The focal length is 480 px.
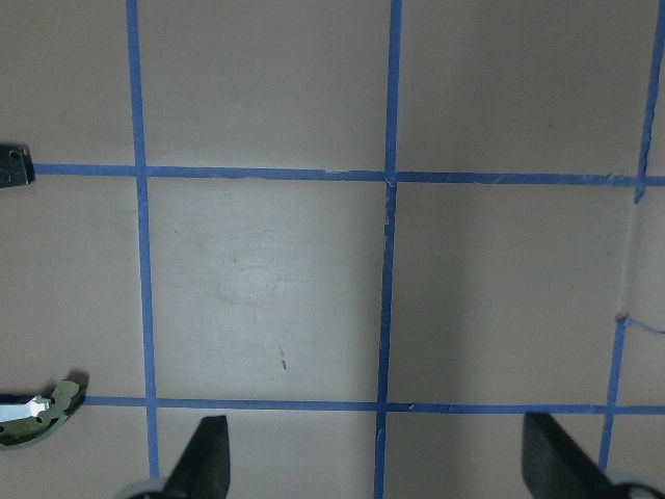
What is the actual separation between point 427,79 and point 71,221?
0.369 m

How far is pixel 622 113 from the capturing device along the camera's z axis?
0.453m

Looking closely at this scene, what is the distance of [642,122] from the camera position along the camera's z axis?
454mm

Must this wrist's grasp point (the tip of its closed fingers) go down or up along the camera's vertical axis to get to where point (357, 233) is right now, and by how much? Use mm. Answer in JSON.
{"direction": "up", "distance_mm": 75}

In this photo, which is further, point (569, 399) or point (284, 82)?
point (569, 399)

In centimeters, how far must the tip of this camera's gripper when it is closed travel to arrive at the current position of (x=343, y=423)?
37.0

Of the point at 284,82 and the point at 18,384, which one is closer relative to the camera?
the point at 284,82

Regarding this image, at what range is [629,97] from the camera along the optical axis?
45.0cm

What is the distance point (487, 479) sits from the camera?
1.710 ft

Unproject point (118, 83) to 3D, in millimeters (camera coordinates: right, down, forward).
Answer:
(-201, -156, 448)

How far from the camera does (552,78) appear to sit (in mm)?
448

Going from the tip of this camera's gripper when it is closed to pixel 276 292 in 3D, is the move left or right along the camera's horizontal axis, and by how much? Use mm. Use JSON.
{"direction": "left", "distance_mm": 71}

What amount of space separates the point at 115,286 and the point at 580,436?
0.508 m

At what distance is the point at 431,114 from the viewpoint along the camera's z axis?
0.453 meters

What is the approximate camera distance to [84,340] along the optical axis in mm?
492

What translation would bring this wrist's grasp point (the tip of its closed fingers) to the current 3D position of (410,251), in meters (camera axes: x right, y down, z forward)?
(0.062, -0.058, 0.316)

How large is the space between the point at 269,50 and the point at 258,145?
8.6 centimetres

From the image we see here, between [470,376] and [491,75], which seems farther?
[470,376]

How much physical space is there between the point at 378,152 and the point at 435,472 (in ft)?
1.131

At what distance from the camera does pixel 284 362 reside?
49.7cm

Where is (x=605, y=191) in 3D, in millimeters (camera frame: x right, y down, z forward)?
(261, -58, 466)

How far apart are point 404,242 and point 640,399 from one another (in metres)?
0.303

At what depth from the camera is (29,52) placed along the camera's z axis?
44.3cm

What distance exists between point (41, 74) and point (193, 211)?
0.187 m

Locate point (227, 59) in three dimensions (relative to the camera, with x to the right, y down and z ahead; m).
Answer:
(-0.100, -0.177, 0.444)
